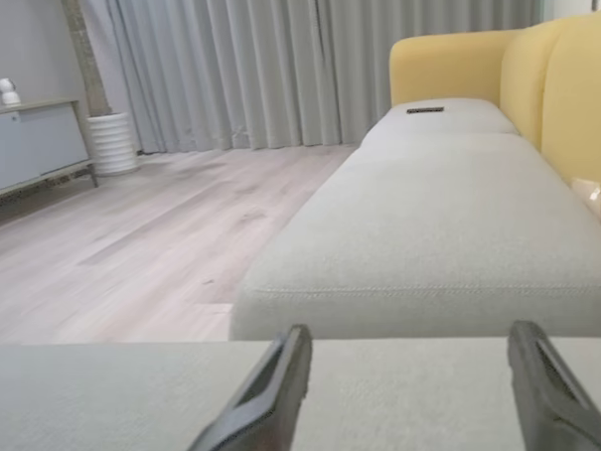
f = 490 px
Find the distance between point [158, 162] and the camera. around 3.9 m
So which is further, point [491, 219] or point [273, 109]? point [273, 109]
Checking: how far is point [431, 399] from my camera right now? around 0.3 m
Tell me the distance from the viewpoint to point [327, 118]. around 3.9 m
Compute the norm of the vector from point [491, 219] to point [273, 109]. around 3.4 m
Say the depth of point [481, 371]. around 0.3 m
Along the viewing direction, how far away is point [443, 20]? around 3.5 m
How far is point [158, 162] located from point [481, 371]? around 3.8 m
